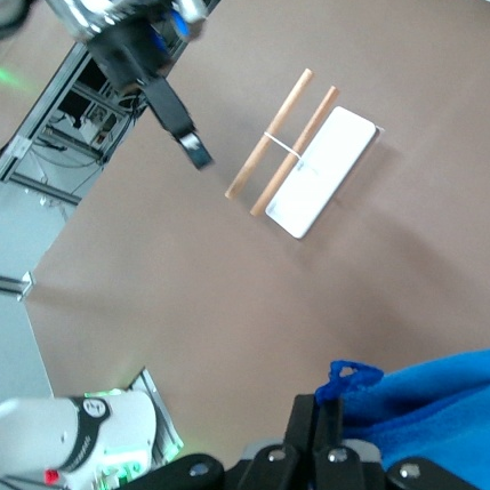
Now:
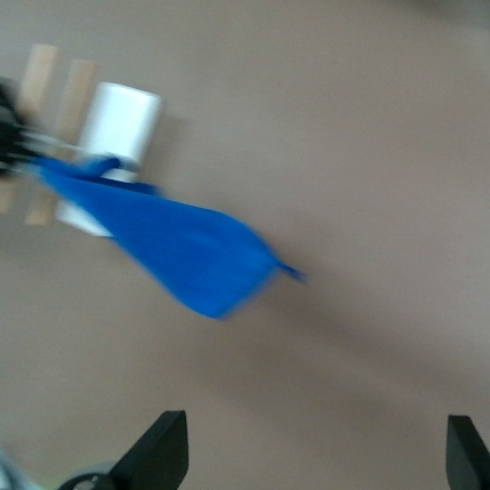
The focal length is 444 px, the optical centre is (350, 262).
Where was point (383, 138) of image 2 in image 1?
out of view
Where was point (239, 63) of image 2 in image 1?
[460, 107]
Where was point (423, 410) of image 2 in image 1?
out of view
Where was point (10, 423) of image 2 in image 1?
[171, 370]
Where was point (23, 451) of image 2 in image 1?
[175, 398]
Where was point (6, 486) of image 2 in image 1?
[156, 422]
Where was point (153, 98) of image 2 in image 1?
[371, 126]
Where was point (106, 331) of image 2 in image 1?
[272, 318]
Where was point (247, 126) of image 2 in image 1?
[453, 166]
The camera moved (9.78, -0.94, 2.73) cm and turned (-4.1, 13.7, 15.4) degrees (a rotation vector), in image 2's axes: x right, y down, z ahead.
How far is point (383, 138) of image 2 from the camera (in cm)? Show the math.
In image 1: out of view, so can't triangulate
Depth by eye ≈ 57.6 cm
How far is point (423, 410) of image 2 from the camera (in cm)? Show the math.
In image 1: out of view, so can't triangulate
Depth by eye ≈ 52.8 cm
